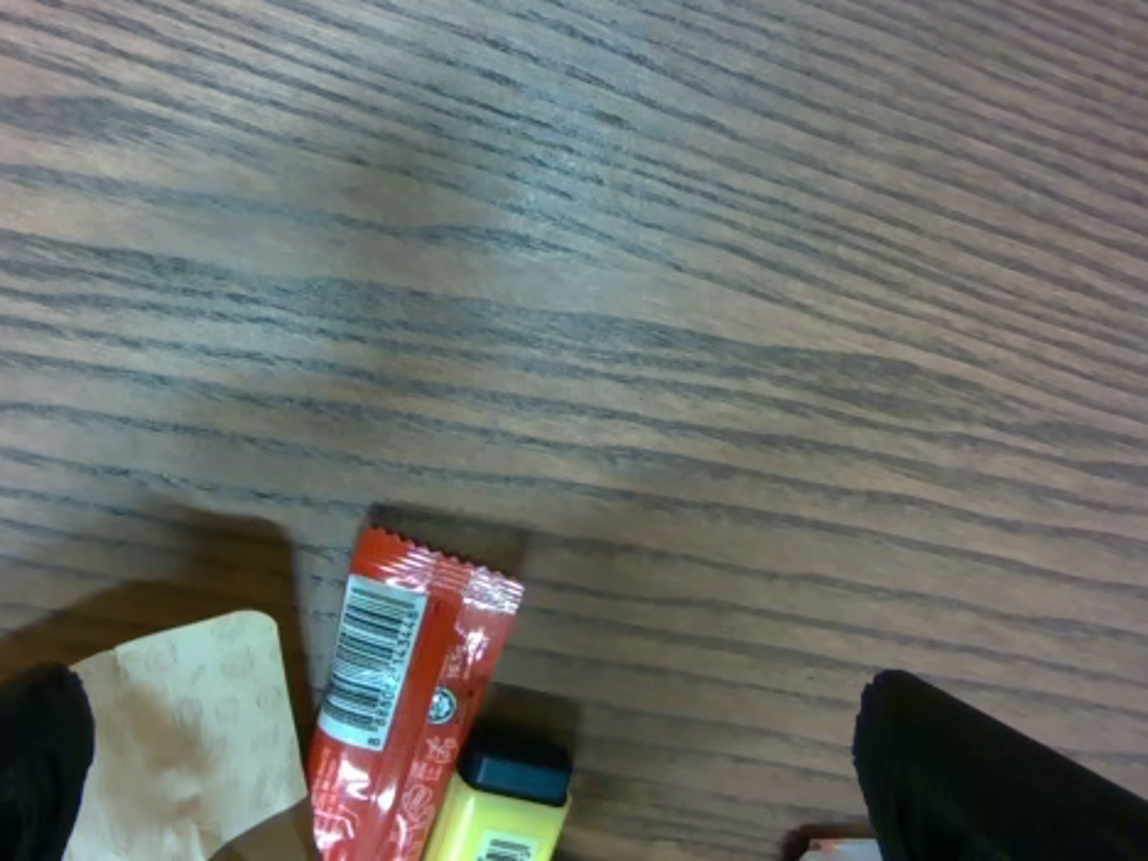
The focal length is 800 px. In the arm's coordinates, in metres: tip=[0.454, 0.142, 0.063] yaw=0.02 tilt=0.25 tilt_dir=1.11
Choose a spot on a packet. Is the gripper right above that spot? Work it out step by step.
Packet: pixel (428, 604)
Where the gripper would land: (441, 524)
Error right in the picture ~ -0.003 m
Error up in the picture ~ -0.013 m
Picture right, in the arm's axes = (cos(yaw), sin(yaw)) = (cos(0.02), sin(0.02)) = (1.000, 0.020)
Picture up, in the arm's axes = (-sin(yaw), cos(yaw)) = (-0.020, 1.000)
Move = error right * picture right + error up * picture up = -0.003 * (1.000, 0.020) + (-0.013) * (-0.020, 1.000) = (-0.003, -0.013) m
Goal = tip + move = (0.454, 0.142) + (-0.003, -0.013) = (0.451, 0.129) m
Length of the move = sqrt((-0.003)**2 + (-0.013)**2) = 0.013 m
Lined up (within 0.02 m)? 0.013 < 0.02, so yes
